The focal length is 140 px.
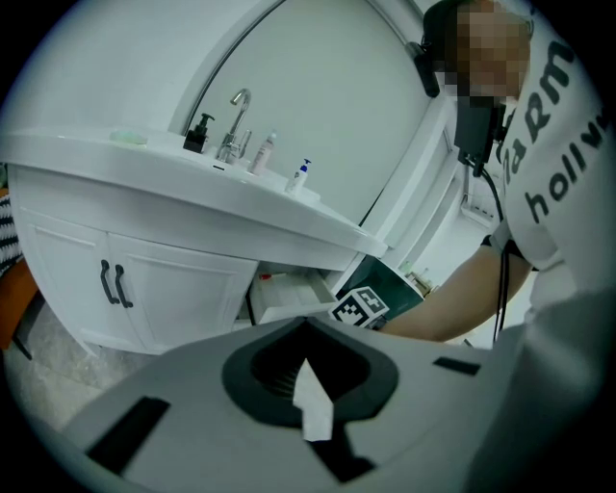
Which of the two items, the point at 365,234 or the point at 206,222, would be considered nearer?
the point at 206,222

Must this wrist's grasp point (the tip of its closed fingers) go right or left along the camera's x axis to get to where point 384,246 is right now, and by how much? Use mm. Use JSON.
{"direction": "right", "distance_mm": 240}

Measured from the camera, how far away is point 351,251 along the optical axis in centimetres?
43.0

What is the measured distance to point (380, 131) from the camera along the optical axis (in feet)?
3.06

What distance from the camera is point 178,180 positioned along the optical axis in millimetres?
128

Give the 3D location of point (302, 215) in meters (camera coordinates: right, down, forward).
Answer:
(-0.007, -0.053, 0.235)

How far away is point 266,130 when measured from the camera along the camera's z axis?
0.66 meters

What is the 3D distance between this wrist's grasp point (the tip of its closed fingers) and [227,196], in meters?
0.17

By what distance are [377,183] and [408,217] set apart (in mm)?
938

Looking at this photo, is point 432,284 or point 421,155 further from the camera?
point 432,284

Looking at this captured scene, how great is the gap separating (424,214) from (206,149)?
2.51 m

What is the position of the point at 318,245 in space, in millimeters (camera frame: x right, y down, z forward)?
(26, -5, 344)

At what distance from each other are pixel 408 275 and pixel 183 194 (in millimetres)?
3231

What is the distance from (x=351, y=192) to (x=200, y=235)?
47.46 inches

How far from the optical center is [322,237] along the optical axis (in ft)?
0.94

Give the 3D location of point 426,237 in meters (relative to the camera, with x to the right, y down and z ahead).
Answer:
(2.289, -0.191, 2.316)

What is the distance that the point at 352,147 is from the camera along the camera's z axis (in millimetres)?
934

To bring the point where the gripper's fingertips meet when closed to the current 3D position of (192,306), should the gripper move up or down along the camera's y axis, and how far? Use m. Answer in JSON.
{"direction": "down", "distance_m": 0.088}

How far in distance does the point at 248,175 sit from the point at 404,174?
1.42m

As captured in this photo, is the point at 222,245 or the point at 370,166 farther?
the point at 370,166

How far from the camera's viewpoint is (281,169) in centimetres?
83.3

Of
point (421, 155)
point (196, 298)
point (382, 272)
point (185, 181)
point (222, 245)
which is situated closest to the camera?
point (185, 181)

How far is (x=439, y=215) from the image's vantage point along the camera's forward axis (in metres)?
2.17

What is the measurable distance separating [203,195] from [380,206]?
150.1cm

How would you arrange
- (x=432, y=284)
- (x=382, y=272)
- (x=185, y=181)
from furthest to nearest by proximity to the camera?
(x=432, y=284)
(x=382, y=272)
(x=185, y=181)

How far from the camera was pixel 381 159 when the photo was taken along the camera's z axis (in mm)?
1102

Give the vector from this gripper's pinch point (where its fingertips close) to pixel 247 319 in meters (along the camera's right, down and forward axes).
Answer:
(-0.186, 0.163, 0.282)
